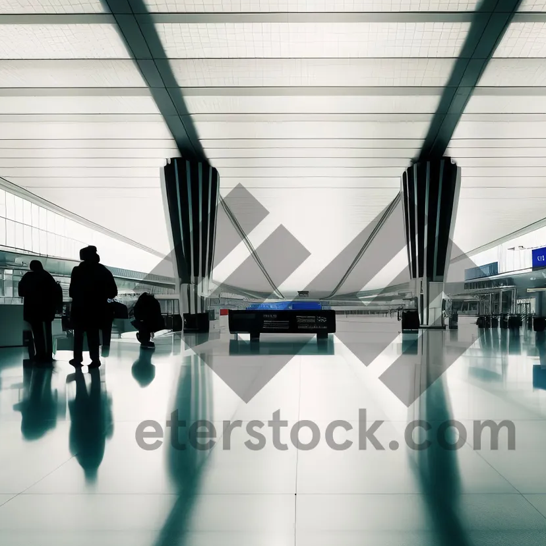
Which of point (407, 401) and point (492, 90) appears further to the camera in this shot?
point (492, 90)

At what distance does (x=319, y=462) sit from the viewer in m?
3.22

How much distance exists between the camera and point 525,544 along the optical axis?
2.05 m

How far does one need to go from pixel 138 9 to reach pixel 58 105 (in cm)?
766

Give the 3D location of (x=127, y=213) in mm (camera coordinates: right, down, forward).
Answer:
(-10394, -4189, 42618)

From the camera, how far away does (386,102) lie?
58.5 ft

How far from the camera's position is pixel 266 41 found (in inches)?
554

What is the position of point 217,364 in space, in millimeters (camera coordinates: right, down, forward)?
(-879, 1500, 9294)

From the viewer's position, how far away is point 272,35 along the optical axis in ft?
45.1

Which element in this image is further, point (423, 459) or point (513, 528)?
point (423, 459)

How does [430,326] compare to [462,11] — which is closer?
[462,11]

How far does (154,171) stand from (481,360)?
22.0m

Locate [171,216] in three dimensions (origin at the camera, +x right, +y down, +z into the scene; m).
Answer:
(-4.34, -2.40, 25.31)

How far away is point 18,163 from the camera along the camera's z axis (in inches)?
1101

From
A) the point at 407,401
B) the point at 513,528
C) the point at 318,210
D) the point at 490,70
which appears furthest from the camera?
the point at 318,210

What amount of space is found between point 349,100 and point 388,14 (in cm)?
528

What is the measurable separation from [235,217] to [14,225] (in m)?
13.9

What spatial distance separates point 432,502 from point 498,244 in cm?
5354

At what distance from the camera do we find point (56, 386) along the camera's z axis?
6788 millimetres

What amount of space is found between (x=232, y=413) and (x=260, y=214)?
1413 inches

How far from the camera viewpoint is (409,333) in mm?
22428

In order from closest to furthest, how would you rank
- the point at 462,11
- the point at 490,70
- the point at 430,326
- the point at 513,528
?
the point at 513,528, the point at 462,11, the point at 490,70, the point at 430,326

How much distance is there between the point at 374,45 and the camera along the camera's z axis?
14.0 m
